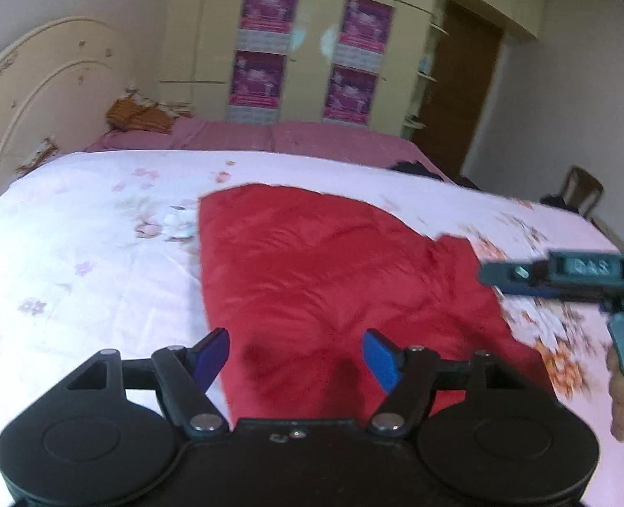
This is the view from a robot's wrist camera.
(1) the depth at the spot at [176, 378], in meters?
Solution: 0.08
(2) Is the spot at [491, 228] less than 1.2 m from the camera? (Y/N)
Solution: Y
(3) What's the distance to the spot at [421, 166] from the camera position, in meters?
Solution: 1.29
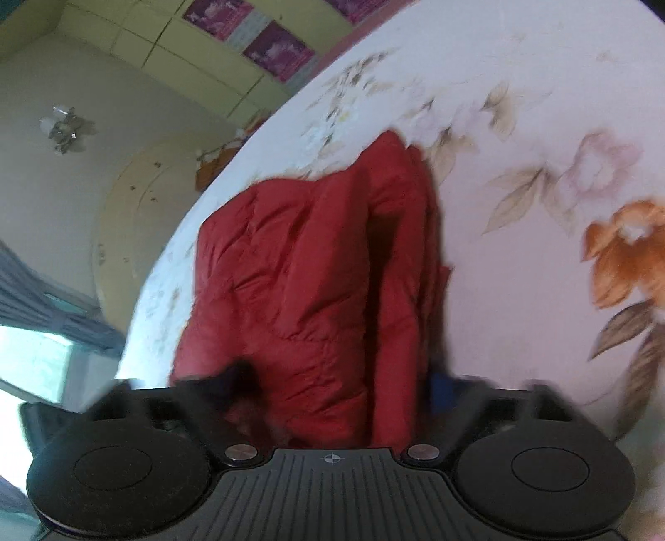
(4) the depth at the spot at [141, 113], in meters?
Solution: 1.65
(5) Is the spot at [513, 286] less than 0.25 m from the camera? (Y/N)
Solution: Y
(6) What's the distance to the spot at [511, 122] from the camera position, in meters?
Solution: 0.17
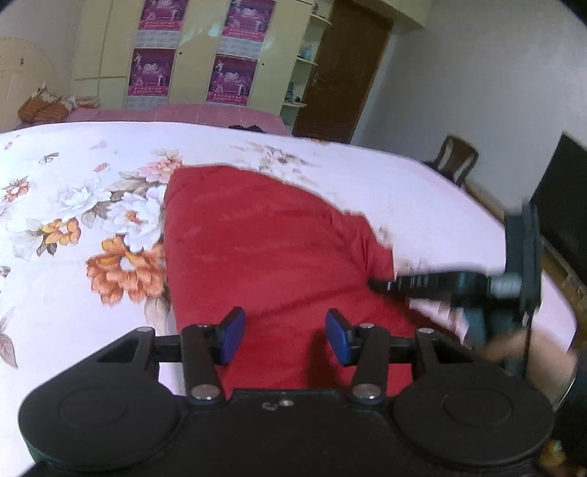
(7) the depth at the spot at [234, 97], in meters?
Solution: 2.16
(8) Is the spot at [316, 74] less than 2 m from the camera? (Y/N)
Solution: N
(9) What's the distance to the spot at [75, 252] from the camera position, in meters?
Solution: 0.23
